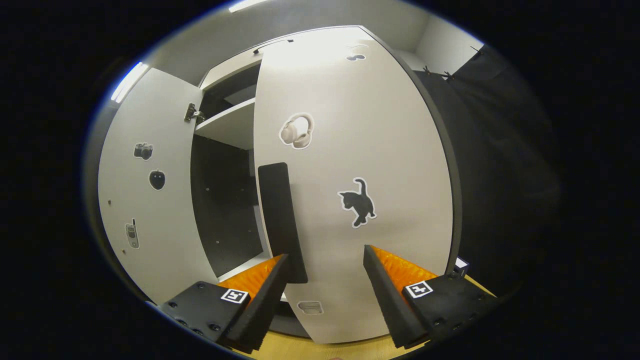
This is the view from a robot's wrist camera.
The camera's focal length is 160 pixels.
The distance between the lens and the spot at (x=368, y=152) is 0.183 metres.
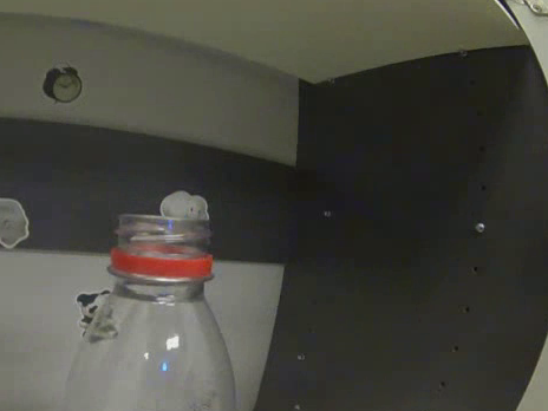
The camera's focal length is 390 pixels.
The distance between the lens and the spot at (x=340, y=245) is 0.351 metres.
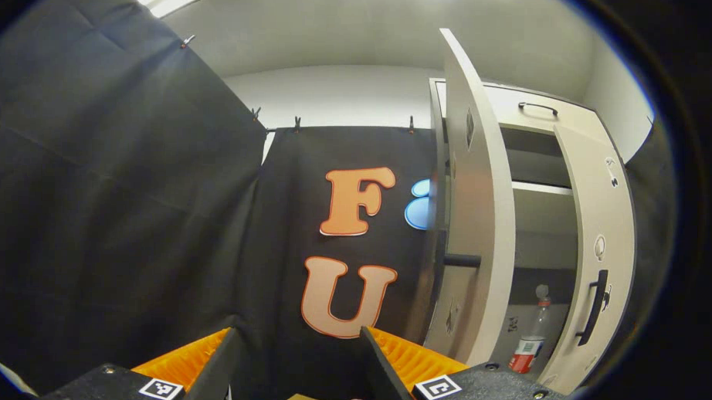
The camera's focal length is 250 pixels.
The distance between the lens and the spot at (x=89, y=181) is 0.281 metres.
